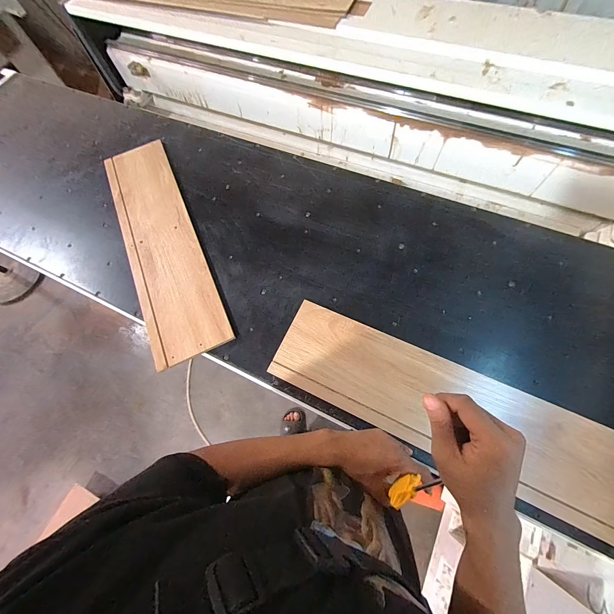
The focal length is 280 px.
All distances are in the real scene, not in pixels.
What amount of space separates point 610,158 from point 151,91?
1750 millimetres

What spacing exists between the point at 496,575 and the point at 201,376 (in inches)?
54.05

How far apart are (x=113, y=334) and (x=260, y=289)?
1.39m

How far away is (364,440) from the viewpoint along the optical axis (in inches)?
17.53

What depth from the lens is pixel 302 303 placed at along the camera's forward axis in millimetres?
626

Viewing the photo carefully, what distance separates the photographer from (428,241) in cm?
67.3

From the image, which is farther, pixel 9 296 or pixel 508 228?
pixel 9 296

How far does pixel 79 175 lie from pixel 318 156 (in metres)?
0.82

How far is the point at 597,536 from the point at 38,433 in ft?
6.80

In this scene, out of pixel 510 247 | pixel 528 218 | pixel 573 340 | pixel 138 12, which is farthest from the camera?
pixel 138 12

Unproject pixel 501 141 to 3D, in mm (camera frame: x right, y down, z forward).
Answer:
(554, -470, 809)

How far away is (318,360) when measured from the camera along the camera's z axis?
580 mm

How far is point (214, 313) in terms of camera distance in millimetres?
631

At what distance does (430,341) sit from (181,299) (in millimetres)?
553

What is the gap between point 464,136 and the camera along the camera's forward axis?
839 mm

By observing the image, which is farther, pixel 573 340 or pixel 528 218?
pixel 528 218

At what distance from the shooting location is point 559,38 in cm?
73.7

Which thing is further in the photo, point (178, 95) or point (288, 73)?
point (178, 95)

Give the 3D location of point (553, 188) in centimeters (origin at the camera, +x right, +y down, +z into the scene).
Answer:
(72.6, -35.0, 83.6)

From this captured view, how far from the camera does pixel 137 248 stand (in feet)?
2.34

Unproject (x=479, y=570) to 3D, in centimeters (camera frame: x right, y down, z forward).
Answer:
(16.9, 25.7, 27.7)

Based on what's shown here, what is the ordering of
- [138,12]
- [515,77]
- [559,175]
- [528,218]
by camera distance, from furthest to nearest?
1. [138,12]
2. [528,218]
3. [559,175]
4. [515,77]

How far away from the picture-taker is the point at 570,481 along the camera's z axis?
48.1 centimetres
